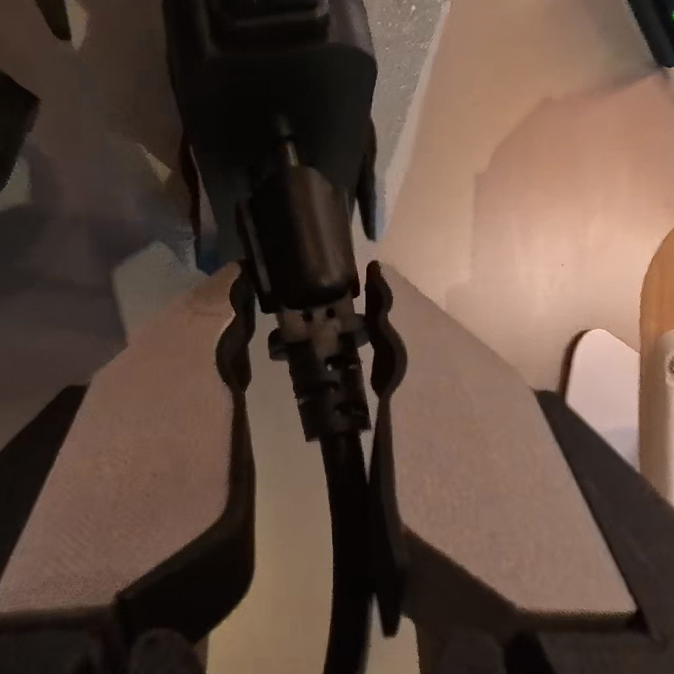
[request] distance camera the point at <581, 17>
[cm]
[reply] 37.1
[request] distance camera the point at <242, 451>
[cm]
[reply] 8.3
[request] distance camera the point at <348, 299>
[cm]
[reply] 12.3
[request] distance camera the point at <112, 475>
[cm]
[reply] 7.8
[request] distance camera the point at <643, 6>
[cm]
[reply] 40.5
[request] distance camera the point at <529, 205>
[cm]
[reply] 32.9
